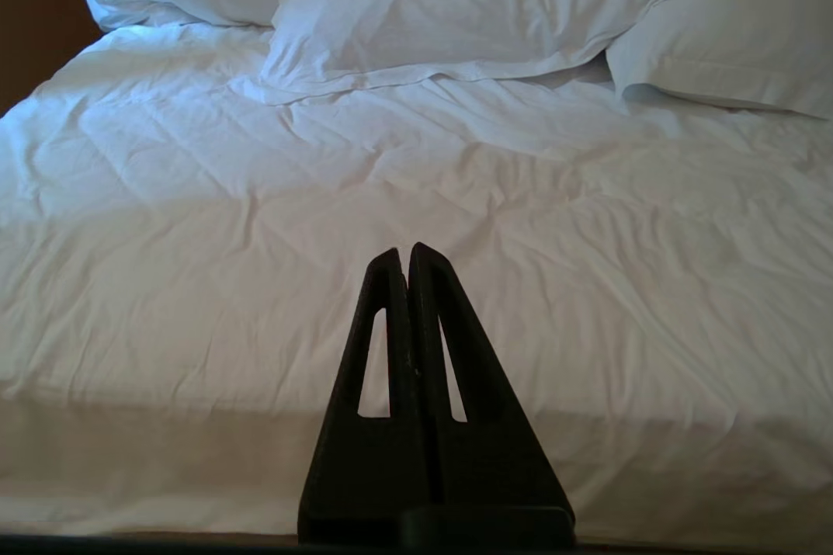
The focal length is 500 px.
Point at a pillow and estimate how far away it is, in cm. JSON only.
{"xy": [348, 43], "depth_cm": 91.9}
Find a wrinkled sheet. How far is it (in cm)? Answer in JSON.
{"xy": [113, 268], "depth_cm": 59.1}
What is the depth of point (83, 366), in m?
0.52
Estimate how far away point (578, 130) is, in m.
0.81
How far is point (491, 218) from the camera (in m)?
0.64
